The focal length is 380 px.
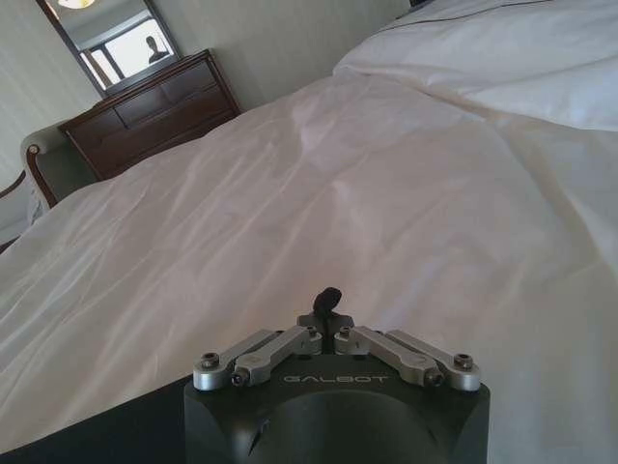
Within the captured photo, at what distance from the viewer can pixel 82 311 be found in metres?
0.480

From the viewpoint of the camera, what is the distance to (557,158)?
0.348 metres

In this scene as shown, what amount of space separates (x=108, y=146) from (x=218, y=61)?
3.518 ft

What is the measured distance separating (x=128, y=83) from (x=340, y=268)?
3.153 meters

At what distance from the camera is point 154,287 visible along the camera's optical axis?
454mm

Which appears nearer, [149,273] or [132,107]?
[149,273]

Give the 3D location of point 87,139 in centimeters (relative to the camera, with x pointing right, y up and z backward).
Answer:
(-152.1, 67.1, -262.5)

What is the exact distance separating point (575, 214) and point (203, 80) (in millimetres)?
2667

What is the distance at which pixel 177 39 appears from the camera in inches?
112.42

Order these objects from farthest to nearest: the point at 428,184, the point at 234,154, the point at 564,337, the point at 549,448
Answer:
the point at 234,154 → the point at 428,184 → the point at 564,337 → the point at 549,448

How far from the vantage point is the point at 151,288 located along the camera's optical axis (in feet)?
1.510

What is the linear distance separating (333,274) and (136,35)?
10.311 feet

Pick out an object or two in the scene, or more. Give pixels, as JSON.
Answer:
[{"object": "little black tuft", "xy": [328, 299]}]

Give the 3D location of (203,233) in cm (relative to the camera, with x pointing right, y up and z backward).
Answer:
(-14.3, 0.3, -53.3)

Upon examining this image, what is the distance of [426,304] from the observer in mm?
267

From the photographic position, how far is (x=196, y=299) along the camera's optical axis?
389 millimetres

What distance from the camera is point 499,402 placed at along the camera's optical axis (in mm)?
191

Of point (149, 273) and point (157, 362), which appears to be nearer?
point (157, 362)
